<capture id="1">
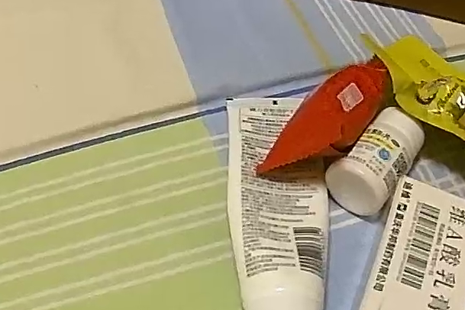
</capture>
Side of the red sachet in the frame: right.
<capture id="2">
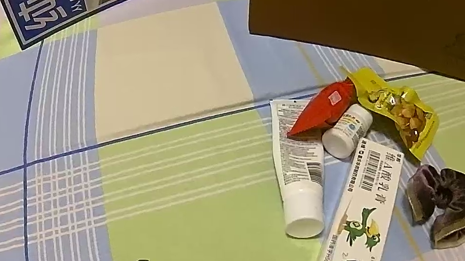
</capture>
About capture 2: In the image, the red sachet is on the right.
